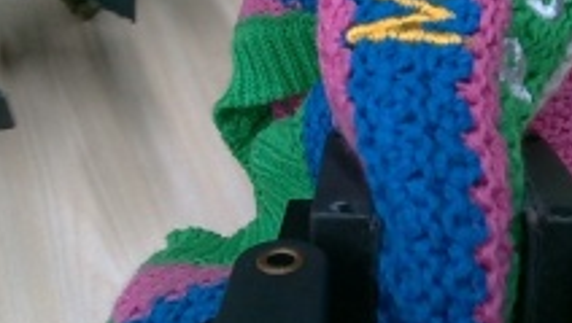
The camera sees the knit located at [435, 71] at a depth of 7 centimeters.
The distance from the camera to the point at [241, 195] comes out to 28 centimeters.
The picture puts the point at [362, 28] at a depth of 8 centimeters.
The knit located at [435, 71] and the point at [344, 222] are 2 centimeters apart.
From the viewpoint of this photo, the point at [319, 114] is 12 centimeters away.
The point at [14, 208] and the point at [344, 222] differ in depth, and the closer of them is the point at [344, 222].
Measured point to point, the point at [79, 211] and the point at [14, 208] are 4 centimeters apart.
